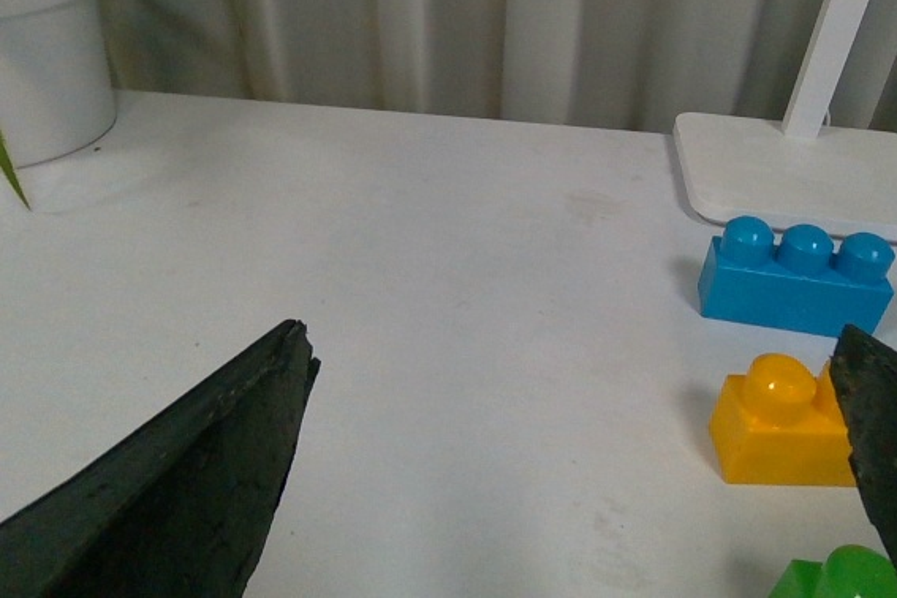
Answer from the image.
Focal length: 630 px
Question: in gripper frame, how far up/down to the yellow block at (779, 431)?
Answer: 13.9 centimeters down

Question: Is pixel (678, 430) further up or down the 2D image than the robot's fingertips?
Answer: down

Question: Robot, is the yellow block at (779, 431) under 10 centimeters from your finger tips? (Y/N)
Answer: N

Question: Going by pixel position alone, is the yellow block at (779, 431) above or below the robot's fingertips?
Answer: below

